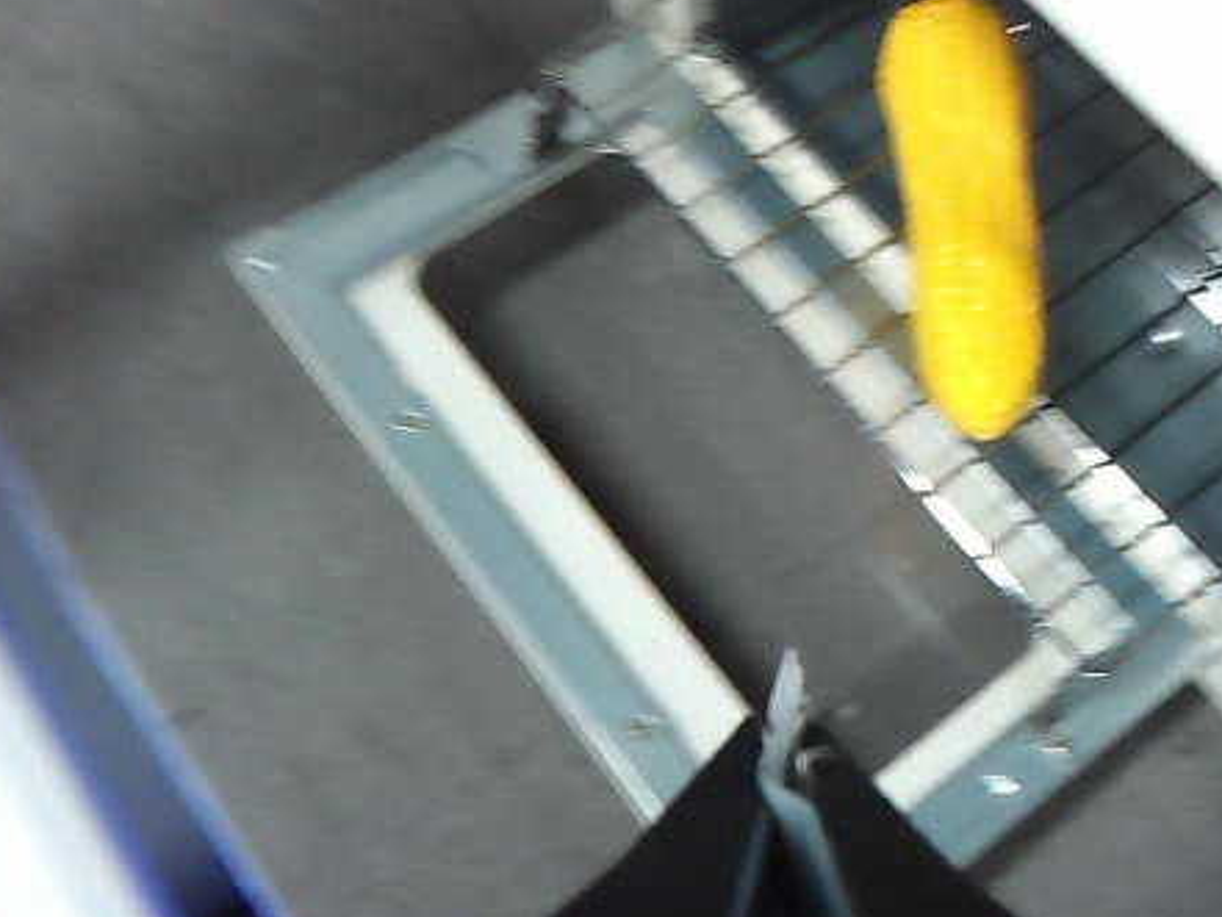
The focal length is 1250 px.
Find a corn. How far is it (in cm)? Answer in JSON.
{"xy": [962, 206], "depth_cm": 33.4}
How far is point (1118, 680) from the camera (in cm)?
38.9
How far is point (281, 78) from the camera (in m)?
0.470
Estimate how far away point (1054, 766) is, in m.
0.375
